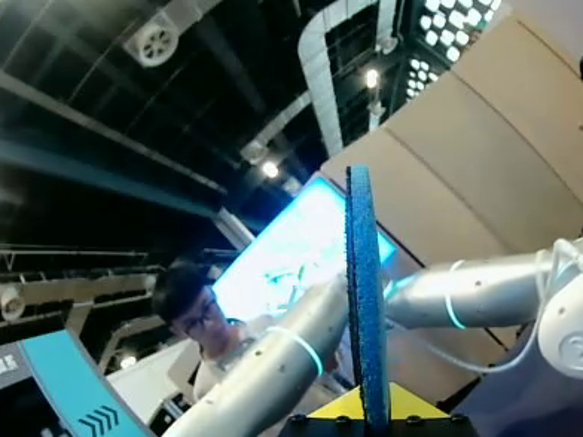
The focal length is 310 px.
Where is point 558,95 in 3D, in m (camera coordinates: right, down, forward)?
(2.031, -1.153, 1.735)

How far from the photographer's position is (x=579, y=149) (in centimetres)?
171.3

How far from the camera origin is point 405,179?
2055mm

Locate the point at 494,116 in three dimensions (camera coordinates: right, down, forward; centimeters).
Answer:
(153.9, -89.8, 204.5)

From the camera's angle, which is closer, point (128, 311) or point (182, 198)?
point (182, 198)

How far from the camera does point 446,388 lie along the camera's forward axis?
1.708 meters

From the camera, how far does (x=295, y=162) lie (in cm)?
690.6

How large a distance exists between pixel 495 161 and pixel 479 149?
0.524 ft

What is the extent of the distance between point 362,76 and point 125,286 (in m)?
6.648

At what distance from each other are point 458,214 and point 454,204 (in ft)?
0.277

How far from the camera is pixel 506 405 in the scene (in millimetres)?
531

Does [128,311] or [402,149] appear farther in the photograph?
[128,311]

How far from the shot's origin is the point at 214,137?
553.0cm

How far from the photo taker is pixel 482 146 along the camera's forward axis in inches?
80.35

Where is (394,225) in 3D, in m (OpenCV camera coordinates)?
(0.650, 0.036, 1.909)

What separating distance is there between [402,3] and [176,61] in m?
3.893

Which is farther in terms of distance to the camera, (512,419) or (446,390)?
(446,390)

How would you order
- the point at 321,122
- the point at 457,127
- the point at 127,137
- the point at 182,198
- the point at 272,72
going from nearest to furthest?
the point at 457,127 → the point at 127,137 → the point at 272,72 → the point at 182,198 → the point at 321,122

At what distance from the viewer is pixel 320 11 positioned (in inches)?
157.30

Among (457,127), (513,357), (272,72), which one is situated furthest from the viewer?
(272,72)

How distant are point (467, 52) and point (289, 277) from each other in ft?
7.481

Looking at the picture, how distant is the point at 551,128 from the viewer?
182.5cm

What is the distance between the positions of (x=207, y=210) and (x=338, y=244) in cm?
489.8
